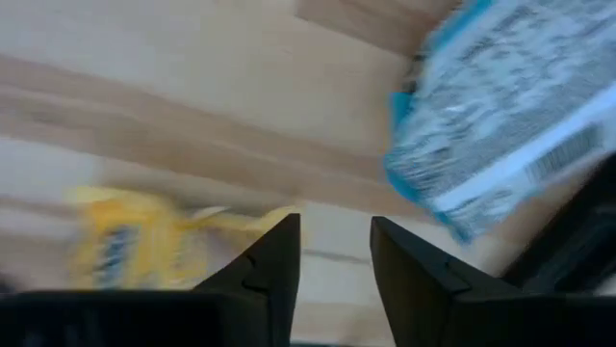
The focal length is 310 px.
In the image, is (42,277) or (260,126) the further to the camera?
(42,277)

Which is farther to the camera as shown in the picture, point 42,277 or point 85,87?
point 42,277

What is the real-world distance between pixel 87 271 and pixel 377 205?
16.2cm

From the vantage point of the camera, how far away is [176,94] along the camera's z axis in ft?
0.463

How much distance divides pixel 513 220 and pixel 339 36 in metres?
0.177

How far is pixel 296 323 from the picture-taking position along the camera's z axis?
246 millimetres

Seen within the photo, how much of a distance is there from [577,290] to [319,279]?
187 mm

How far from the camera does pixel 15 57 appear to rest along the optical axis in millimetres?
125

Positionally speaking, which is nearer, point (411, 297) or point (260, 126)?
point (411, 297)

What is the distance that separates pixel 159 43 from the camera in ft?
0.424

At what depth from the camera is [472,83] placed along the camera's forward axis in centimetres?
11.8

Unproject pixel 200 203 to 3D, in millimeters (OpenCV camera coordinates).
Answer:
(-59, 16, 174)

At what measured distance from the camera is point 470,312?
0.052m

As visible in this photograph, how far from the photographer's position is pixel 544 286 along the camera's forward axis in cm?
22.6

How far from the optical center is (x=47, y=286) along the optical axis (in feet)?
0.625

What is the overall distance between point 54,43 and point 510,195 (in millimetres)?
207

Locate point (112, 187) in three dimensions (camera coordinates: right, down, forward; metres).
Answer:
(-0.101, 0.007, 0.161)
